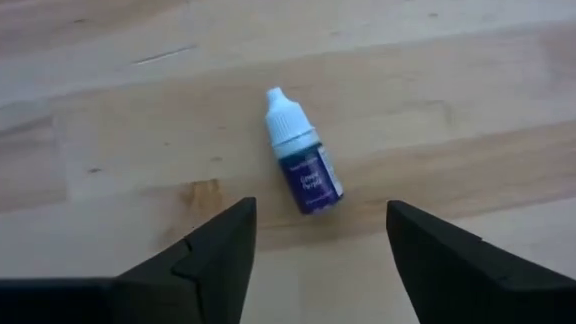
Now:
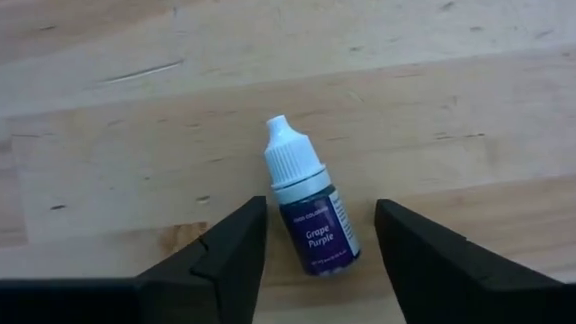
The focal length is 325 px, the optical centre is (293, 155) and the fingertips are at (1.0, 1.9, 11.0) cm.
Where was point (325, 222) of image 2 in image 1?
[315, 169]
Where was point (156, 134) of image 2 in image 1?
[175, 107]
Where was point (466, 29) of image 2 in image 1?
[425, 15]
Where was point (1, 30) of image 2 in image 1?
[42, 24]
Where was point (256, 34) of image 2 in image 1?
[255, 23]
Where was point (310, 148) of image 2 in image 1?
[301, 113]
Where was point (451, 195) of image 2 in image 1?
[416, 149]
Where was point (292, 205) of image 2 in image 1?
[288, 158]
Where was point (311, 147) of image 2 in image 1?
[302, 112]
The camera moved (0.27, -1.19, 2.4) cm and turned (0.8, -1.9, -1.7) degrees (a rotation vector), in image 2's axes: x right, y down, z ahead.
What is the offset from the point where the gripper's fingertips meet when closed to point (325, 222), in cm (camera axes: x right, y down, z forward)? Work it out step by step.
Same point in image 1: (315, 169)
Lens distortion: small
Corrected for the turn = (315, 169) rotated by (-0.8, 1.9, 1.7) degrees = (325, 174)
Disparity in y = 174 - 222 = -48 px
Pixels from centre = 174 - 155 = 19 px
Depth = (focal length · move down - pixels from centre · move ahead) / disparity = (325 · (-1.19) - 19 · 2.4) / (-48) = (-386.75 - 45.6) / (-48) = -432.35 / (-48) = 9.0 cm
Right of the camera = (x - centre x) · depth / focal length = (325 - 293) · 9.0 / 325 = 0.9 cm
Down from the camera = (y - centre y) · depth / focal length = (222 - 155) · 9.0 / 325 = 1.9 cm
From the fingertips = (right, down, depth) - fingertips = (0.9, 1.9, 9.0) - (1.0, 1.9, 11.0) = (-0.1, 0.0, -2.0) cm
Is that point where the fingertips would close? yes
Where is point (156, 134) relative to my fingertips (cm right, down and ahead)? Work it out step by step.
Same point in image 1: (175, 107)
Lens distortion: small
Corrected for the turn = (175, 107) rotated by (-0.8, 1.9, 1.7) degrees = (189, 109)
Disparity in x = 189 - 156 = 33 px
Pixels from centre = 189 - 293 = -104 px
Depth = (focal length · move right - pixels from centre · move ahead) / disparity = (325 · 0.27 - (-104) · 2.4) / 33 = (87.75 - (-249.6)) / 33 = 337.35 / 33 = 10.2 cm
Right of the camera = (x - centre x) · depth / focal length = (156 - 293) · 10.2 / 325 = -4.3 cm
Down from the camera = (y - centre y) · depth / focal length = (134 - 155) · 10.2 / 325 = -0.7 cm
From the fingertips = (right, down, depth) - fingertips = (-4.3, -0.7, 10.2) - (1.0, 1.9, 11.0) = (-5.3, -2.6, -0.8) cm
Is that point where the fingertips would close? no
